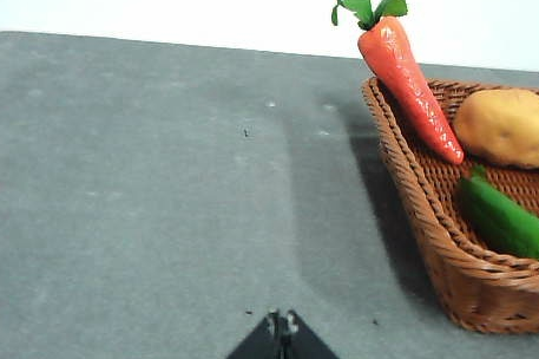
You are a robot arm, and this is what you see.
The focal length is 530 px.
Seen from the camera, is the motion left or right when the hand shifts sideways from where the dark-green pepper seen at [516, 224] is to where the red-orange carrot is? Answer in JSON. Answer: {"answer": "left"}
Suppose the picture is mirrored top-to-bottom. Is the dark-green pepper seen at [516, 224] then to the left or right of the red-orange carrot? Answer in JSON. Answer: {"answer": "right"}
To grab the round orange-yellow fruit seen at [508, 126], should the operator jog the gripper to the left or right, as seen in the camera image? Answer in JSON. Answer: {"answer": "right"}
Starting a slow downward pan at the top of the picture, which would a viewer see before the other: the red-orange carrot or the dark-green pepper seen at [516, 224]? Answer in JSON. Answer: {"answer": "the red-orange carrot"}
